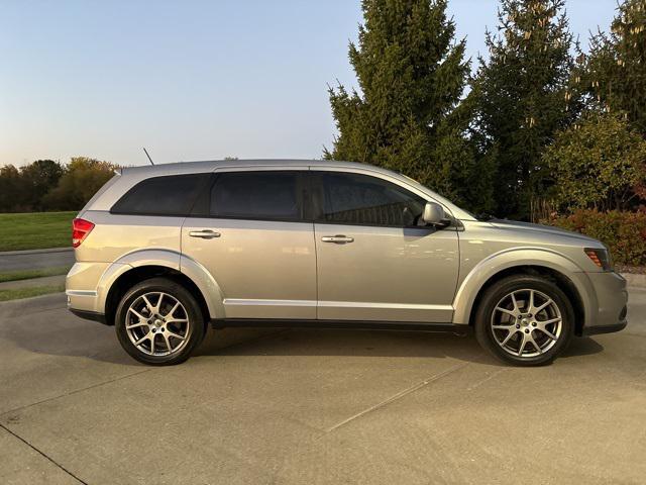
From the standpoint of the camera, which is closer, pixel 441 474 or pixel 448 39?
pixel 441 474

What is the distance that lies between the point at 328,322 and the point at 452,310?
3.53 feet

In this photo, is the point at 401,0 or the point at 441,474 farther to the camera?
the point at 401,0

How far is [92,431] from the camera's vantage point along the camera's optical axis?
329 cm

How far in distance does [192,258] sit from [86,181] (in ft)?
193

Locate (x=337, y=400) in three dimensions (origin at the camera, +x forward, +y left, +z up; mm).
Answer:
(3713, -108, -1161)

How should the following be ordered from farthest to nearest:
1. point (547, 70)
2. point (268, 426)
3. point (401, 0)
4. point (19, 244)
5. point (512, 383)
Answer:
point (19, 244) > point (547, 70) > point (401, 0) > point (512, 383) > point (268, 426)

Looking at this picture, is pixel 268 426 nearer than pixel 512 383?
Yes

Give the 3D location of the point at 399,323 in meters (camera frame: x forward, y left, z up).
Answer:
(4.39, -0.66, -0.71)

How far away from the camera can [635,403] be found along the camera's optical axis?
11.8 feet

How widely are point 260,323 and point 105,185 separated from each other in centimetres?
196

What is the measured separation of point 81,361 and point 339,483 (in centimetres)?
317

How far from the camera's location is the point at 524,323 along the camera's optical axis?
170 inches

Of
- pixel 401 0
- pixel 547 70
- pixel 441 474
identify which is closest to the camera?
pixel 441 474

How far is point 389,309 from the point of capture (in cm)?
435

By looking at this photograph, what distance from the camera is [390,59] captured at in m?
10.0

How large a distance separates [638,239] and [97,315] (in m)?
8.47

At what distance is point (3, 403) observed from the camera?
150 inches

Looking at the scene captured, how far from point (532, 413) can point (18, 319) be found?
612 centimetres

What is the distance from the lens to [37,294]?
8016 millimetres

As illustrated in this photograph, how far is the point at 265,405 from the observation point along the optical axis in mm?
3650

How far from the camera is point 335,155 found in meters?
11.1

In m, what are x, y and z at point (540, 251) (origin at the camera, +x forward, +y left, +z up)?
(4.30, -1.85, -0.07)
